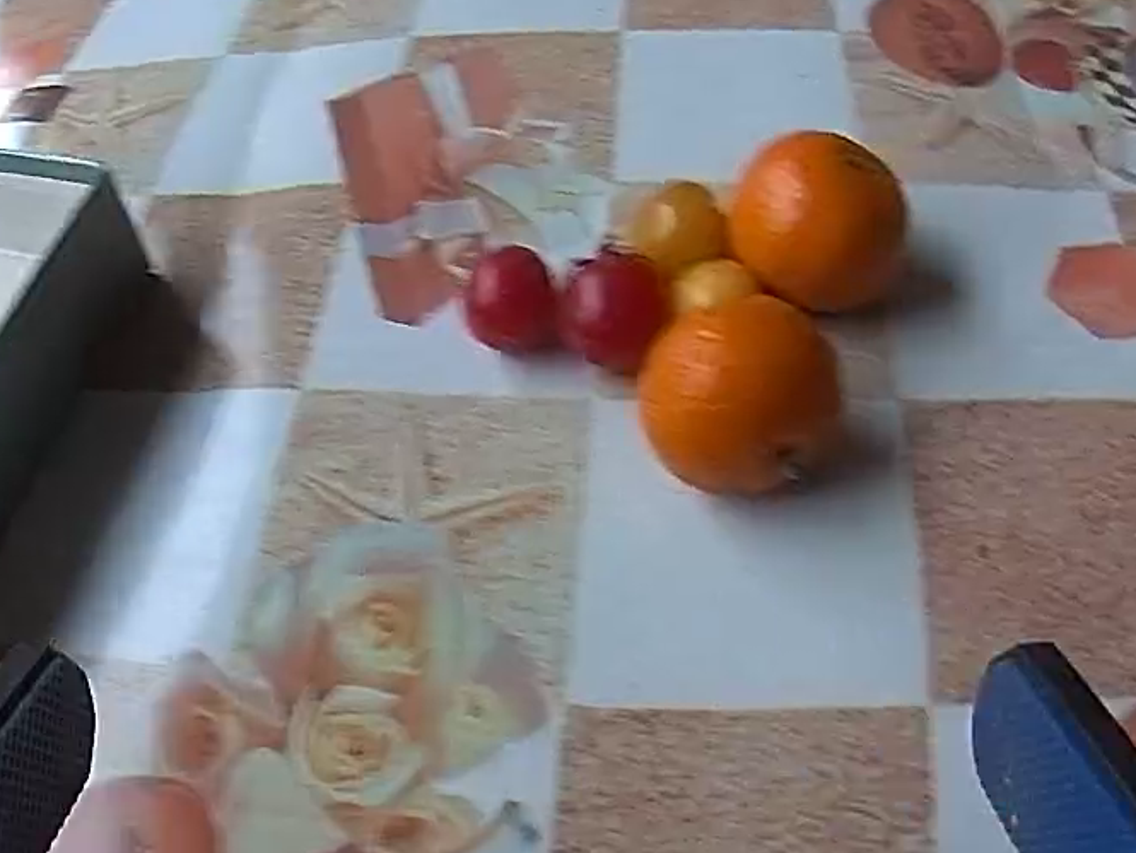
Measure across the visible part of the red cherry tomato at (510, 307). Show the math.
Real size ≈ 2.1 cm
Endpoints: (510, 247), (510, 351)
Apparent size = 351 - 247 = 104 px
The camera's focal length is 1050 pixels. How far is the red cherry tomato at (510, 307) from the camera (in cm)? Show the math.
Distance from the camera = focal length × real size / apparent size = 1050 × 2.1 / 104 = 21.2 cm
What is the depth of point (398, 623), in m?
0.19
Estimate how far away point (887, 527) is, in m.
0.19
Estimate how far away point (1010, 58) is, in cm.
27.2
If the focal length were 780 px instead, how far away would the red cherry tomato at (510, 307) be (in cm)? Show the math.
Distance from the camera = focal length × real size / apparent size = 780 × 2.1 / 104 = 15.8 cm
